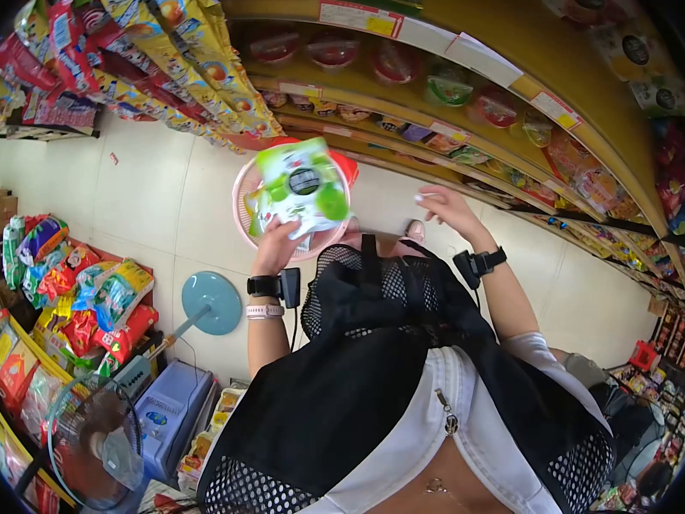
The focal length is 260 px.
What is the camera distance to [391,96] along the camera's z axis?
0.485 metres

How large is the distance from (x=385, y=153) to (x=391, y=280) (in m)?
0.790

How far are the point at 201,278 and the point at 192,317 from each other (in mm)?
394

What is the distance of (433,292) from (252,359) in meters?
0.314

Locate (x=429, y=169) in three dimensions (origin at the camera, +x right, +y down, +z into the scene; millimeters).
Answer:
(378, -379, 1053)

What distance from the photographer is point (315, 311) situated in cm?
44.9

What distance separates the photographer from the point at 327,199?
45.2 cm

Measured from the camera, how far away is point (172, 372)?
117.6 centimetres

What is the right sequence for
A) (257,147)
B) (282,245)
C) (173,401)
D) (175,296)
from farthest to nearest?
(175,296) > (173,401) > (257,147) > (282,245)

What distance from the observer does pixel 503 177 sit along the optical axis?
0.736 metres

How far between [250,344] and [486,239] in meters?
0.421

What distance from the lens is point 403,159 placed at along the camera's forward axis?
1.039 m

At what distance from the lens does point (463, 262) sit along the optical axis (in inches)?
16.86

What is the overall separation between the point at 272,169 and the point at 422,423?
472 mm

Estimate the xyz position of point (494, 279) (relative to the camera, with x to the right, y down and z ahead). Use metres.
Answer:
(0.237, 0.036, 0.364)

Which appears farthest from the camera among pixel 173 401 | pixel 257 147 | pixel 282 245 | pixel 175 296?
pixel 175 296

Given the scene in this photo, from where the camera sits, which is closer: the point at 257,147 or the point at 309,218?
the point at 309,218

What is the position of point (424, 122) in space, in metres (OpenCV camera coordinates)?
(0.181, -0.294, 0.505)

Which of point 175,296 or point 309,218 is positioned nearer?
point 309,218

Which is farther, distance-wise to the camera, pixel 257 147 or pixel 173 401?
pixel 173 401

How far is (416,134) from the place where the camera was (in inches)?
26.51

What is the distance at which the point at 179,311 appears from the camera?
1.337m

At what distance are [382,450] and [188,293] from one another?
156.6cm
